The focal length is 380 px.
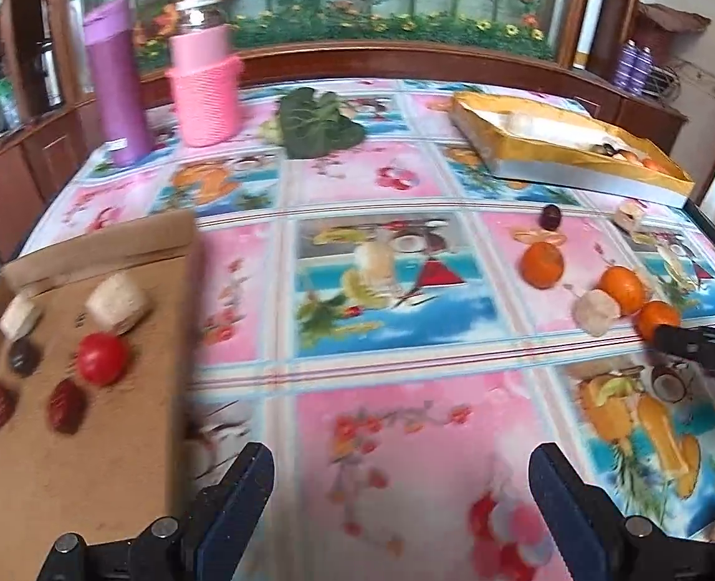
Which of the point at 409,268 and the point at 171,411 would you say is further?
the point at 409,268

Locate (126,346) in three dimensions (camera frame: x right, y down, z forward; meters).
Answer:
(-0.146, 0.029, 0.208)

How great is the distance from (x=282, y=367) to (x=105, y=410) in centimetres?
11.0

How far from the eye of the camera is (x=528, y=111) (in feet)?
1.522

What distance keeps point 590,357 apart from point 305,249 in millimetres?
205

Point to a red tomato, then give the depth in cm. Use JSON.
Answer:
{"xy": [101, 358], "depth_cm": 17.5}

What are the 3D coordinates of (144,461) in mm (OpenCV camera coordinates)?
(-110, 80, 157)

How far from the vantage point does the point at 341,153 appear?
0.385 m

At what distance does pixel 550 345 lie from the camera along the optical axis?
210 millimetres

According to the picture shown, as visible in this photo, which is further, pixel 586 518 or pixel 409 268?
pixel 409 268

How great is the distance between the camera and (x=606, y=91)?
109.3 cm

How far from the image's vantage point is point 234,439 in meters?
0.171

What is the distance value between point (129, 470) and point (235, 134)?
40.6 centimetres

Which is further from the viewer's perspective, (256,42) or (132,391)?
(256,42)

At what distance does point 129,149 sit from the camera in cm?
40.1

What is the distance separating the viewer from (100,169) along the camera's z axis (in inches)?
16.20

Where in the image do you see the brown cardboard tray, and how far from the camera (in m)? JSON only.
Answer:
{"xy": [92, 484], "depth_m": 0.145}

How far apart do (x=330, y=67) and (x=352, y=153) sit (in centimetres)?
94.4

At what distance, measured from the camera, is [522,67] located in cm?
113.5
